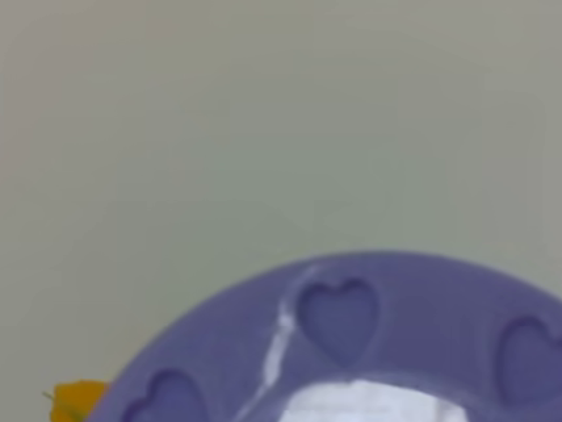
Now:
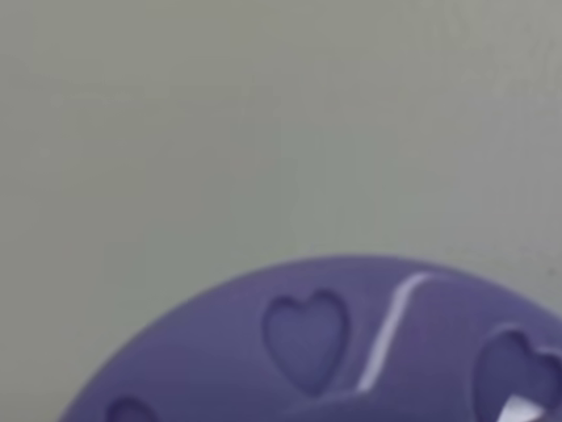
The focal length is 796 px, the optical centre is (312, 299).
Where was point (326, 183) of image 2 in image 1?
[448, 203]
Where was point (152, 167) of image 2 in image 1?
[368, 223]
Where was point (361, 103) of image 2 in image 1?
[454, 163]
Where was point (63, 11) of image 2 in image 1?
[312, 170]
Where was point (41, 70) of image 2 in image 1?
[309, 198]
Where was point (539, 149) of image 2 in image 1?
[538, 156]
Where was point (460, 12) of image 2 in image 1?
[486, 110]
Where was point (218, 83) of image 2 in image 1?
[388, 177]
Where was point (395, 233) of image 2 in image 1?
[485, 214]
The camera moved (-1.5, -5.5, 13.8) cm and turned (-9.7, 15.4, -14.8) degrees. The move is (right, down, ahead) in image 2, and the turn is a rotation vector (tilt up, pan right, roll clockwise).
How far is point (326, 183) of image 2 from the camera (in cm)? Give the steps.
Same point in image 1: (448, 203)
Lens distortion: small
Without the rotation = (448, 203) rotated by (9.7, -15.4, 14.8) degrees = (273, 77)
Disparity in y = 77 - 183 = -106 px
Pixels from centre = 77 - 299 = -222 px
Depth = (focal length * move down - pixels from centre * move ahead) / disparity = (796 * (-5.5) - (-222) * 13.8) / (-106) = (-4378 - (-3063.6)) / (-106) = -1314.4 / (-106) = 12.4 cm
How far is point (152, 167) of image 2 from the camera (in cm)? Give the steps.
Same point in image 1: (368, 223)
Lens distortion: small
Without the rotation = (368, 223) rotated by (9.7, -15.4, 14.8) degrees = (189, 71)
Disparity in y = 71 - 167 = -96 px
Pixels from centre = 71 - 299 = -228 px
Depth = (focal length * move down - pixels from centre * move ahead) / disparity = (796 * (-5.5) - (-228) * 13.8) / (-96) = (-4378 - (-3146.4)) / (-96) = -1231.6 / (-96) = 12.8 cm
